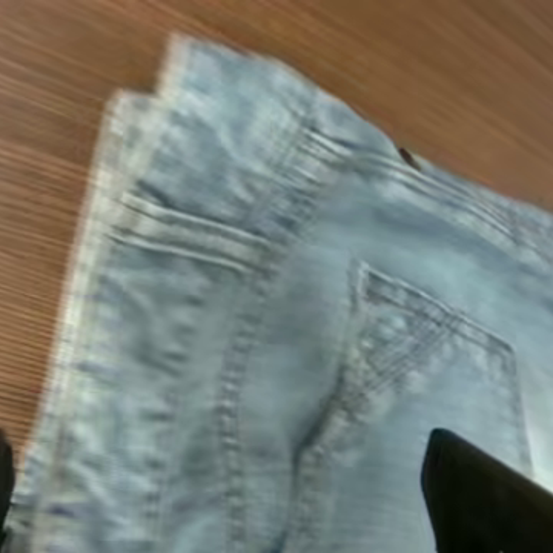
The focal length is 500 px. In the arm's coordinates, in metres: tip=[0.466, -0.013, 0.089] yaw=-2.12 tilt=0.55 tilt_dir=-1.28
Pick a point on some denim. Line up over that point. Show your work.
Denim: at (329, 304)
Going straight down, the gripper lands at: (118, 352)
Error right in the picture: about 0.092 m
Error up in the picture: about 0.016 m
Picture right, in the arm's axes = (cos(yaw), sin(yaw)) = (cos(-2.12), sin(-2.12)) = (-0.522, -0.853)
Picture up, in the arm's axes = (-sin(yaw), cos(yaw)) = (0.853, -0.522)
Move = error right * picture right + error up * picture up = 0.092 * (-0.522, -0.853) + 0.016 * (0.853, -0.522) = (-0.034, -0.087) m
Target = tip + move = (0.466, -0.013) + (-0.034, -0.087) = (0.432, -0.100) m
Distance to move = sqrt((-0.034)^2 + (-0.087)^2) = 0.093 m
Lined up to begin with (within 0.02 m)? 0.093 >= 0.02, so no
